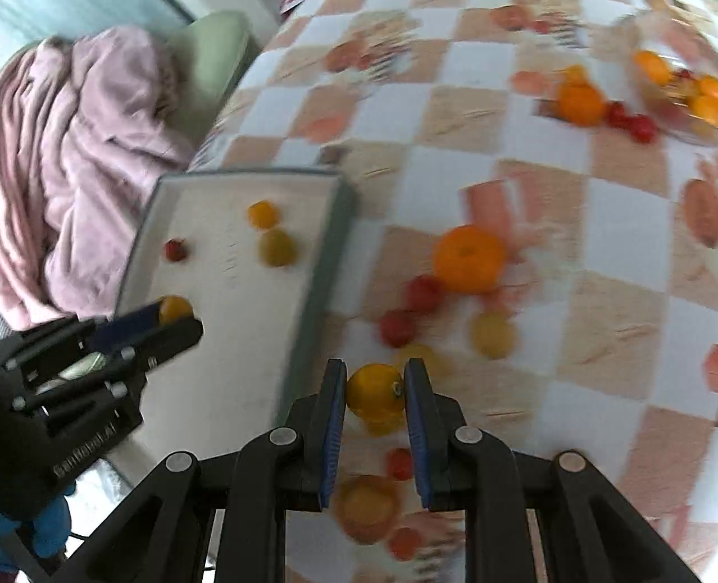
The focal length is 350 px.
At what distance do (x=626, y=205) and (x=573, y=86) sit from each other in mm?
87

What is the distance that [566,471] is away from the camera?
0.057 metres

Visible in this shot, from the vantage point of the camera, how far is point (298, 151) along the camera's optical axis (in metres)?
0.278

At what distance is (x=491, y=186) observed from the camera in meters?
0.206

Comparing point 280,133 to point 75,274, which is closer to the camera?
point 280,133

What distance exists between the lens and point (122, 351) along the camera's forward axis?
5.18 inches

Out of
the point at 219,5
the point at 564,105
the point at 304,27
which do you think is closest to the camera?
the point at 564,105

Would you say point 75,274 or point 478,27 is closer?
point 478,27

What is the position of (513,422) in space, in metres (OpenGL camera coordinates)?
(0.085, -0.073, -0.169)

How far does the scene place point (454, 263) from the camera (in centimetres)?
17.5

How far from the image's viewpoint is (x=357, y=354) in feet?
0.704

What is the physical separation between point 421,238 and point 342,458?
0.149m

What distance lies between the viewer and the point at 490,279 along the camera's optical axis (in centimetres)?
17.5

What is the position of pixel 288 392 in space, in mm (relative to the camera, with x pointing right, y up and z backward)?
(-42, -60, -197)

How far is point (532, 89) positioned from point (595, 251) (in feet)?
0.453

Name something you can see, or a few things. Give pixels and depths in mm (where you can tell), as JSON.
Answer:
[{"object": "checkered table", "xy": [635, 214], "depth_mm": 162}, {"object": "glass bowl", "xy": [685, 90]}, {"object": "large orange", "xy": [469, 259], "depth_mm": 171}, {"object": "tray", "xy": [320, 259], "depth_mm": 207}, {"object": "yellow-orange fruit", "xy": [375, 388], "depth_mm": 117}]

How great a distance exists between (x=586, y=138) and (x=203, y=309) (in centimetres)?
32.1

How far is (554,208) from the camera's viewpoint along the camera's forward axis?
186 mm
